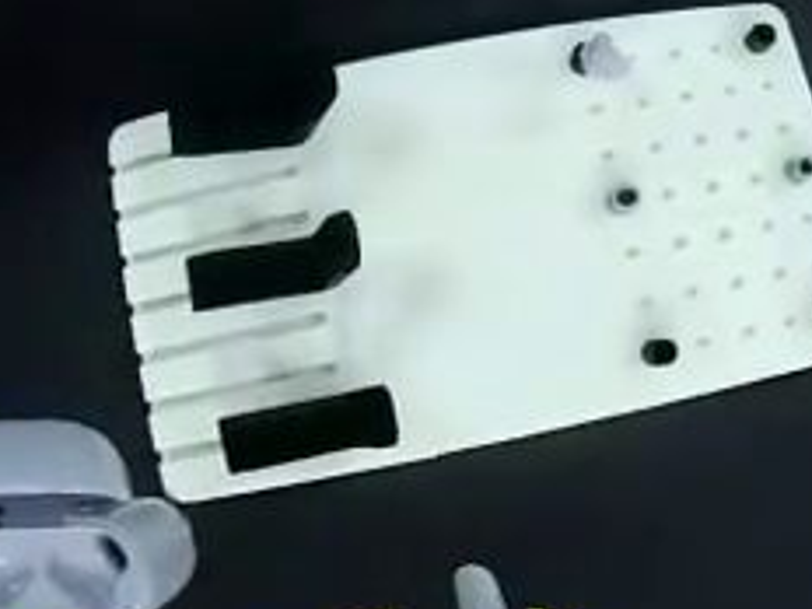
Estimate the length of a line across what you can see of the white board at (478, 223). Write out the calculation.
True size ≈ 15.6 cm
Opposite edges: (440, 48), (524, 435)
Size in the image = √((524 - 440)² + (435 - 48)²) = 396 px
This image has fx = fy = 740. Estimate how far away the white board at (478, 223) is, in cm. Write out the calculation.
Depth = focal length × true size / size in the image = 740 × 15.6 / 396 = 29.2 cm
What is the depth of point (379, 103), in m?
0.28
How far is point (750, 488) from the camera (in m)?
0.29
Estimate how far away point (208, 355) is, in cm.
27.2
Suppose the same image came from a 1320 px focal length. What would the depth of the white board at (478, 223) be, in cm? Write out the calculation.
Depth = focal length × true size / size in the image = 1320 × 15.6 / 396 = 52.0 cm
